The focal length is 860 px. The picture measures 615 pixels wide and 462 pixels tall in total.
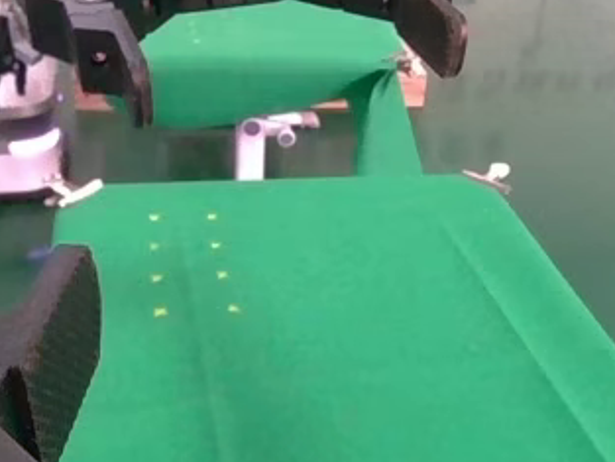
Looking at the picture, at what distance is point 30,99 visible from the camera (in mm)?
2126

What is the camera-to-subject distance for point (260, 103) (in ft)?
5.08

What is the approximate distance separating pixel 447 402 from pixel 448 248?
23.7cm

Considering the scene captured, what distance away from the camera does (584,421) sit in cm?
74.4

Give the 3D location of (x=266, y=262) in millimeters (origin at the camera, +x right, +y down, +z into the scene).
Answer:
(-45, 34, 938)

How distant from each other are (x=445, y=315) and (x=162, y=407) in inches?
11.59

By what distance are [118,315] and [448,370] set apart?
32.8 centimetres

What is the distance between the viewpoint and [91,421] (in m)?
0.74

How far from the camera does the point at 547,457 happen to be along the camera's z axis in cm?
71.0

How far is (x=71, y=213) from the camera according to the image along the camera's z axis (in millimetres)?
1023

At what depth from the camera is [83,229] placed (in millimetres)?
995

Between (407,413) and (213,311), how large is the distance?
23.0 cm

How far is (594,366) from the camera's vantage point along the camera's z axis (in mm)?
801

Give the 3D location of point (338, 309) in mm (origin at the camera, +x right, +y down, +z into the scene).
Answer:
(32, 79, 868)

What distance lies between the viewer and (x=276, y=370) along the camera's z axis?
79.3 centimetres

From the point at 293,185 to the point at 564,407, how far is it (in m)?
0.45

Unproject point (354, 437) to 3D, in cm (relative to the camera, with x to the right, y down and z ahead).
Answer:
(4.0, 17.4, 72.5)
